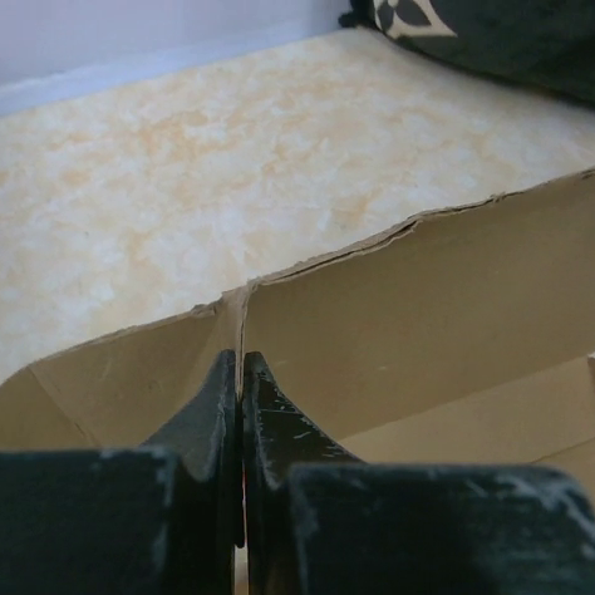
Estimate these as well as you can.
> What distance along the pointing axis separates the jaws from the cardboard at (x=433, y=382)?
a: 11.5 centimetres b: 3.3 centimetres c: 7.6 centimetres d: 5.0 centimetres
c
> Where is the cardboard left-right relative to the gripper fingers, and how far?
a: right by 11.5 centimetres b: left by 11.5 centimetres
a
